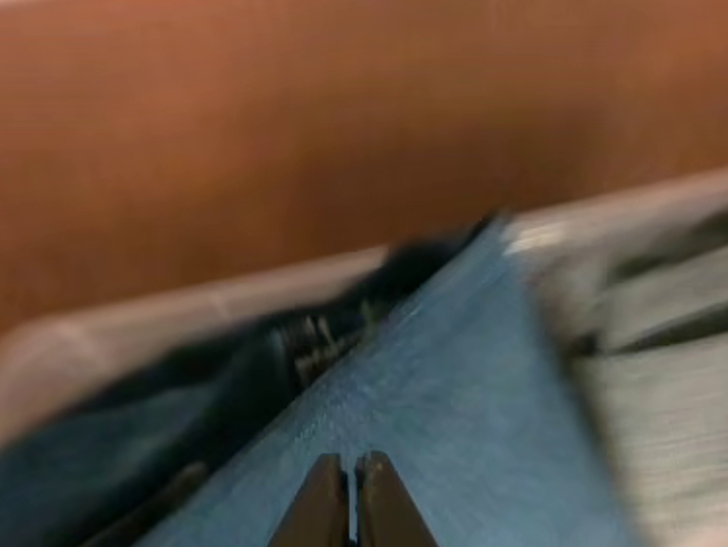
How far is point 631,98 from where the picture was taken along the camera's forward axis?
45.3cm

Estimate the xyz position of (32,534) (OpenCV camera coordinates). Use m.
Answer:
(-0.155, 0.122, 0.295)

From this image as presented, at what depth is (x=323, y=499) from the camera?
0.077 meters

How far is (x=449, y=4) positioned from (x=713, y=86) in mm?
208

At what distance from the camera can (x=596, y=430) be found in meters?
0.258

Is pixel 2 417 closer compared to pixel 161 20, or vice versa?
pixel 2 417

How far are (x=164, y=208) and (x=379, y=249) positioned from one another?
129 mm

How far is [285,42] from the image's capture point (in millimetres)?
414

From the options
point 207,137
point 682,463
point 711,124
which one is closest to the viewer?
point 682,463

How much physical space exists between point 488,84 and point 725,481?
28.3 cm

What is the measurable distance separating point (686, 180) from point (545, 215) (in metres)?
0.113

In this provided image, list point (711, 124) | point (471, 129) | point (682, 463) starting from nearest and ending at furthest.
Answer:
point (682, 463), point (471, 129), point (711, 124)

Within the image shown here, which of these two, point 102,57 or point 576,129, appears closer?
point 102,57

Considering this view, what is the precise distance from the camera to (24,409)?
32.6 centimetres

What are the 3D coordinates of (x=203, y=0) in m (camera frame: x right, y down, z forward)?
(-0.105, -0.179, 0.411)

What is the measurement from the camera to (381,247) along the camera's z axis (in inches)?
15.25

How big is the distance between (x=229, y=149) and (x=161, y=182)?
1.80 inches

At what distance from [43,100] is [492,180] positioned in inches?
11.09

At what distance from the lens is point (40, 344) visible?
1.104ft

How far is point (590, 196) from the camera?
1.390 feet

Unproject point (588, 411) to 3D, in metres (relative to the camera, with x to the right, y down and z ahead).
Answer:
(0.092, 0.056, 0.260)

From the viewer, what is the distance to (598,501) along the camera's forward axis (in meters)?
0.249

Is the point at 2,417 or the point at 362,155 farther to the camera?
the point at 362,155
